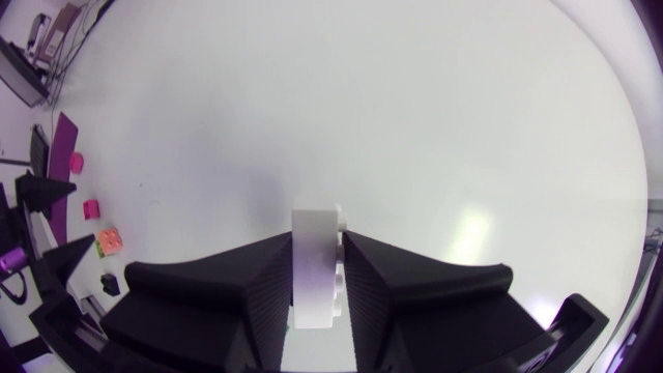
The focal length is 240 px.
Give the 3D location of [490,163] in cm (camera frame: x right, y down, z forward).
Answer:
(16.3, -1.1, 18.7)

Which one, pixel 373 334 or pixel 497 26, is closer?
pixel 373 334

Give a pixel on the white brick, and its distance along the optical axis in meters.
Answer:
(315, 267), 0.119 meters

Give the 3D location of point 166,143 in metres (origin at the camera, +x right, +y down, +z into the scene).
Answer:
(-0.188, -0.037, 0.237)

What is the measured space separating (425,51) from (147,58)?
38.5 centimetres

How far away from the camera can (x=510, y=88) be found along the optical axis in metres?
0.187

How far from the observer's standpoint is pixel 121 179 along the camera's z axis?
0.248 meters

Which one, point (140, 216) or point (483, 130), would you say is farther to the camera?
point (140, 216)

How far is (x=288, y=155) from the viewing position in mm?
214

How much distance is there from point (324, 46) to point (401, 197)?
16.7 cm

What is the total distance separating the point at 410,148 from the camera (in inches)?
7.85

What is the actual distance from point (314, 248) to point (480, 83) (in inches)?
8.93

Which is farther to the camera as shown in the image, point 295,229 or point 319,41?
point 319,41

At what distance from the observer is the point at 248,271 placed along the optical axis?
0.198 ft

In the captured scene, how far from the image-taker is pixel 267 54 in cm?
22.5

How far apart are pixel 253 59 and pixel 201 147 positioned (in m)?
0.110

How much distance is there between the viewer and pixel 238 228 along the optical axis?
21.6 cm

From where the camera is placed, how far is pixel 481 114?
191 millimetres
